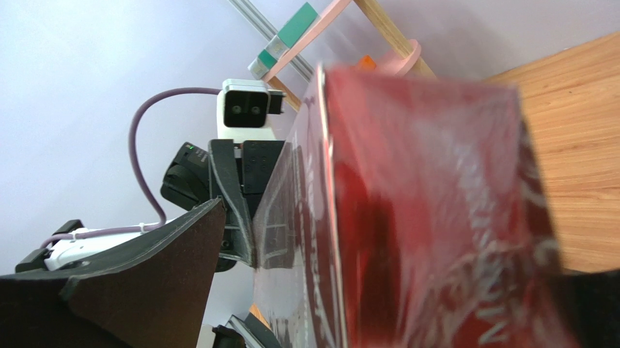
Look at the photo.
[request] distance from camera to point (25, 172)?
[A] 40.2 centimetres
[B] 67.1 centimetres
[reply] B
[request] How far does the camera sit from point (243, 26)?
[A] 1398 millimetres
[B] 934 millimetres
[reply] B
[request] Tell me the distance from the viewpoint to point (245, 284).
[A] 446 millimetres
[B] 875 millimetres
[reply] B
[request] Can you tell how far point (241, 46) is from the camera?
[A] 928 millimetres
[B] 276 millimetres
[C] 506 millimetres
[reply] A
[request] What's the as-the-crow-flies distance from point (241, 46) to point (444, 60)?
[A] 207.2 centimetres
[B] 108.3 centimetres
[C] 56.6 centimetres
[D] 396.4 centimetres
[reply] C
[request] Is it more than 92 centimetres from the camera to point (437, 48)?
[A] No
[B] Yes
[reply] A
